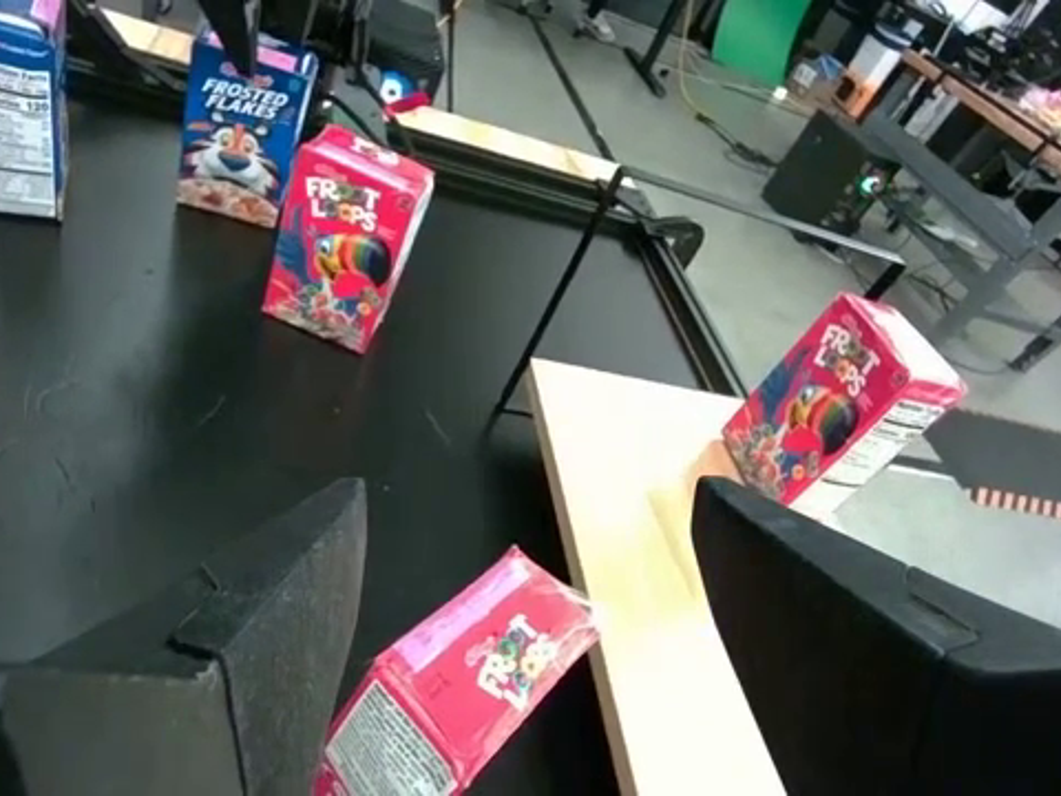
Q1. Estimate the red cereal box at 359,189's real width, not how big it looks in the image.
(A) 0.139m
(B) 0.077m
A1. B

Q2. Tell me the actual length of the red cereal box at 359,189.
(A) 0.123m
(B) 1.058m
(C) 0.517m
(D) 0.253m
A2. A

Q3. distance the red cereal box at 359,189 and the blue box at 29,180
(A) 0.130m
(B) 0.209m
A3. B

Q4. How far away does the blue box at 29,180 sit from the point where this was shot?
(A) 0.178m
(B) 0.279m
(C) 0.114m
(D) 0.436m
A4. D

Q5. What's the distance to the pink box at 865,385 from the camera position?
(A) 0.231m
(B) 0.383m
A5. B

